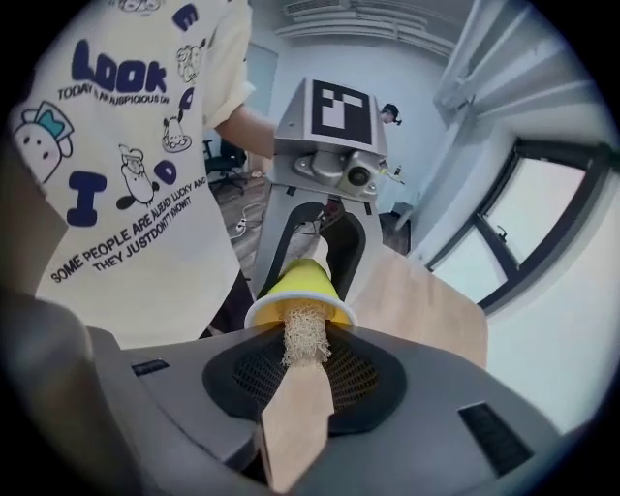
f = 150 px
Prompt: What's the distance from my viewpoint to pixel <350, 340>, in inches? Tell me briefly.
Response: From the viewpoint of this photo, pixel <350, 340> is 2.9 inches away.

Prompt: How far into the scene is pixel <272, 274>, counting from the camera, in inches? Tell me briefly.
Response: Pixel <272, 274> lies at roughly 4.3 inches from the camera.

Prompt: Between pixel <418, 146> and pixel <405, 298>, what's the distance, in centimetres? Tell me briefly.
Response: Measured point to point, pixel <418, 146> and pixel <405, 298> are 220.0 centimetres apart.

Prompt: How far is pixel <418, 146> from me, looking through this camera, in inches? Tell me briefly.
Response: Pixel <418, 146> has a depth from the camera of 58.1 inches.

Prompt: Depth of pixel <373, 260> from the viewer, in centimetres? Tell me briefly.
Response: The distance between the lens and pixel <373, 260> is 13.0 centimetres.

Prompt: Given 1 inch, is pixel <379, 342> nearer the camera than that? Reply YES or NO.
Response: NO

